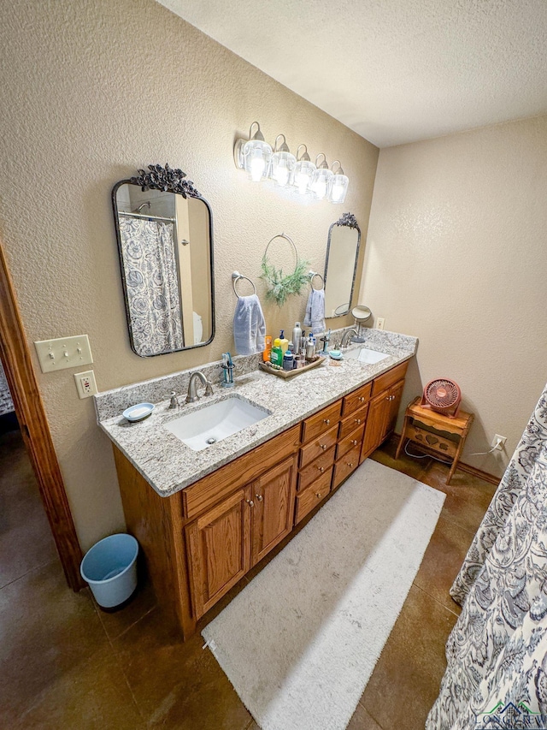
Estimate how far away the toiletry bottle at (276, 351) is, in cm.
185.1
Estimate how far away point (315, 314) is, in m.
2.111
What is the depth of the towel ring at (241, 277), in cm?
163.8
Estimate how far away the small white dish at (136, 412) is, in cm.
129.0
